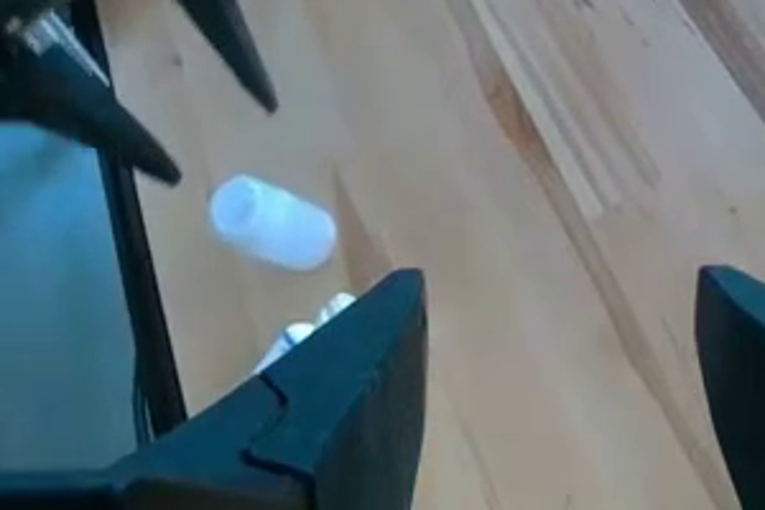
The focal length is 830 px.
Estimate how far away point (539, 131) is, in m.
0.395
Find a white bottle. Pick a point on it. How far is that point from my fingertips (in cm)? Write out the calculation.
Where the fingertips would meet: pixel (576, 301), depth ≈ 10.9 cm
White bottle: pixel (266, 220), depth ≈ 36.8 cm
Ahead = object depth − fingertip depth = 36.8 − 10.9 = 25.9 cm
Right of the fingertips ≈ -11.3 cm
Down from the fingertips ≈ 0.8 cm
Straight-line distance = √(ahead² + right² + down²) = √(25.9² + (-11.3)² + 0.8²) = 28.3 cm
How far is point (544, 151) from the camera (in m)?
0.390
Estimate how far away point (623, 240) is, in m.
0.360
